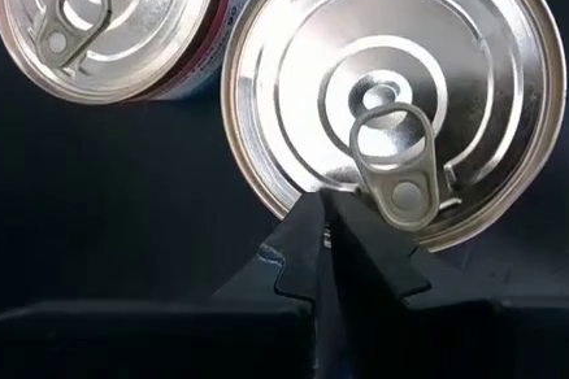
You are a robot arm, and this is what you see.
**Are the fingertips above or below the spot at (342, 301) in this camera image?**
In the camera image, the fingertips are above the spot at (342, 301).

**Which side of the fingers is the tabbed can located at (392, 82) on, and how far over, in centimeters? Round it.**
About 2 centimeters right.

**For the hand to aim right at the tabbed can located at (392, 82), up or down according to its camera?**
Up.

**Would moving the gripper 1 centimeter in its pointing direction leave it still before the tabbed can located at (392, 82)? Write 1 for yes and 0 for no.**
1

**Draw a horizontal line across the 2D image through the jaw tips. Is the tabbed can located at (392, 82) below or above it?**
In the 2D image, the tabbed can located at (392, 82) is above the jaw tips.

